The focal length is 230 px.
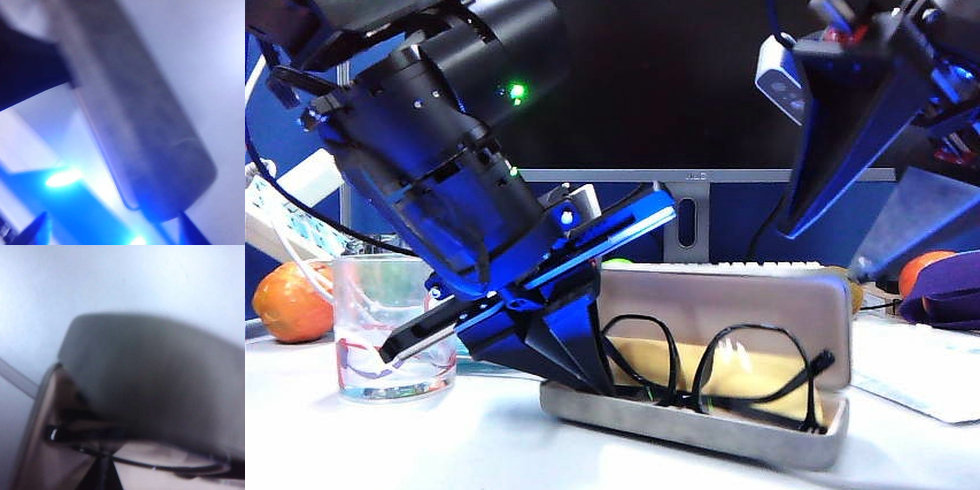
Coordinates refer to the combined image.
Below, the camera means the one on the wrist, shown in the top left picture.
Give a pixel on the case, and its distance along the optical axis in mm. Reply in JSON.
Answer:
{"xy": [173, 169], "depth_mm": 162}

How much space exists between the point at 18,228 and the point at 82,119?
0.154 m

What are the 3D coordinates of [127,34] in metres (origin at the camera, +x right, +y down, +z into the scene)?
(0.004, -0.073, 0.192)

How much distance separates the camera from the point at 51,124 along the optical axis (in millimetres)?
241

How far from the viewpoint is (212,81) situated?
166 mm

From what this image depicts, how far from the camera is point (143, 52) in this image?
18.9 centimetres

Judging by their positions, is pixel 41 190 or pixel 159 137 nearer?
pixel 159 137

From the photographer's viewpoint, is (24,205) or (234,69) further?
(24,205)

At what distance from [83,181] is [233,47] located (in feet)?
0.565

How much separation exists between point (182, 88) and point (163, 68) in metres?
0.023

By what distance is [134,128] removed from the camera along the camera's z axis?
0.550 ft

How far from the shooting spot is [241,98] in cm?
15.8

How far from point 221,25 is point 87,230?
0.699ft

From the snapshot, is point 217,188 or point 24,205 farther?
point 24,205

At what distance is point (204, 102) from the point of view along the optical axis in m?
0.170

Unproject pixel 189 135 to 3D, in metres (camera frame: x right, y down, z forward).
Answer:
(0.051, 0.010, 0.173)

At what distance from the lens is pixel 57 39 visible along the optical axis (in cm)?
18.9

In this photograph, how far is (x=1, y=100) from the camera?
0.523ft
